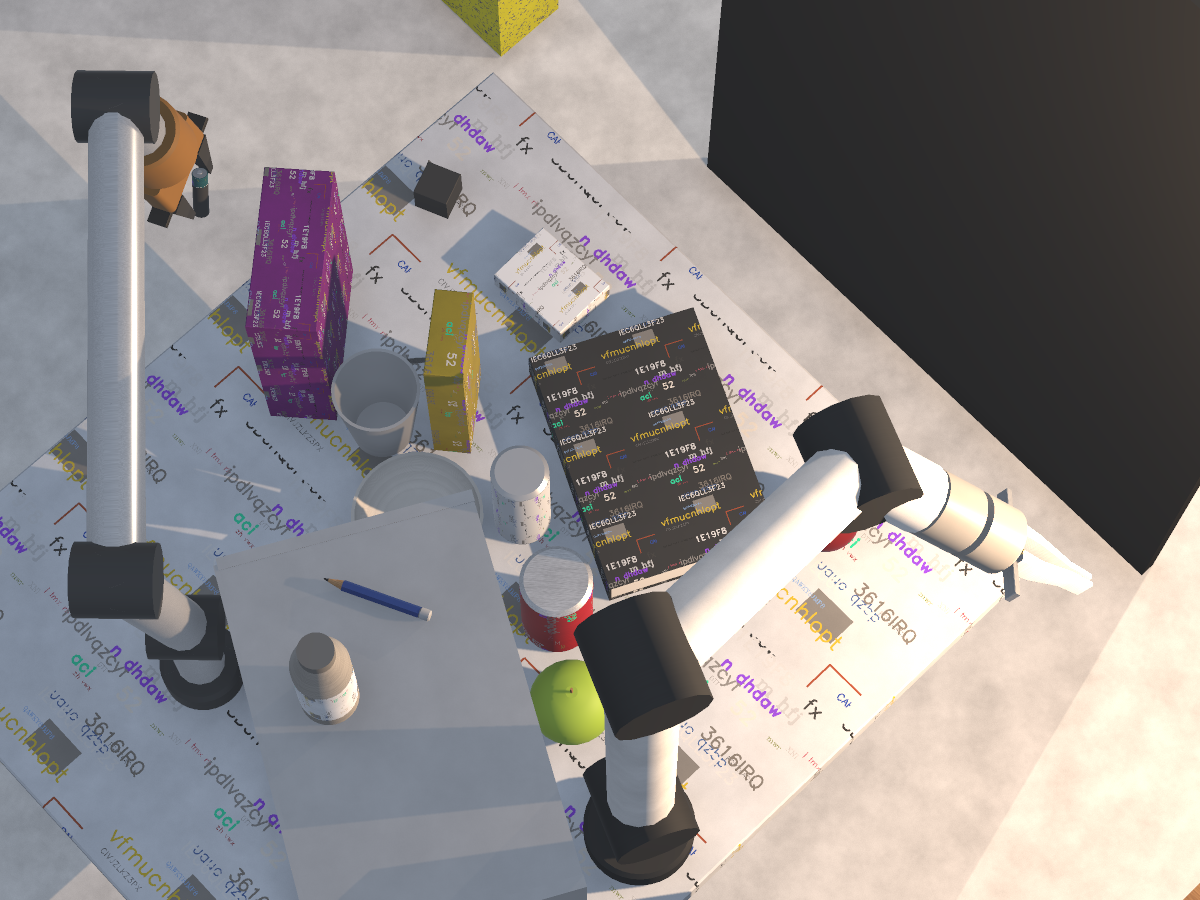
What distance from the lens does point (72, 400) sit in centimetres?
362.3

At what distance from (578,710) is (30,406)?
3.967ft

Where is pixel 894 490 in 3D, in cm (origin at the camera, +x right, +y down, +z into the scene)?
(22.6, 3.1, 229.0)

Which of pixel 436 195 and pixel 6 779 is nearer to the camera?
pixel 436 195

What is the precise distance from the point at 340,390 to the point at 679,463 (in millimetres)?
321

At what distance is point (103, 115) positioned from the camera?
7.787 ft

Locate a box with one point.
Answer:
(299, 292)

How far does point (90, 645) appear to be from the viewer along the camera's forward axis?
108.13 inches

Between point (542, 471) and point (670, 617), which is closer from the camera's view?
point (670, 617)

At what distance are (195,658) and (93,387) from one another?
392 mm

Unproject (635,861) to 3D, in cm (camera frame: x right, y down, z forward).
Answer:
(3.1, 35.8, 259.1)

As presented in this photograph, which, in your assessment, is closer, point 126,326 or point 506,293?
point 126,326

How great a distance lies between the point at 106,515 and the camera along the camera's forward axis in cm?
222.5

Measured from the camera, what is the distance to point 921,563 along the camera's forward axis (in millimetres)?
2777

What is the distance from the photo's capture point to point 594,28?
379.7 centimetres

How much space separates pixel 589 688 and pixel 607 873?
166 mm

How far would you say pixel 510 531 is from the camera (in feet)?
9.01

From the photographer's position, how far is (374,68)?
3776 mm
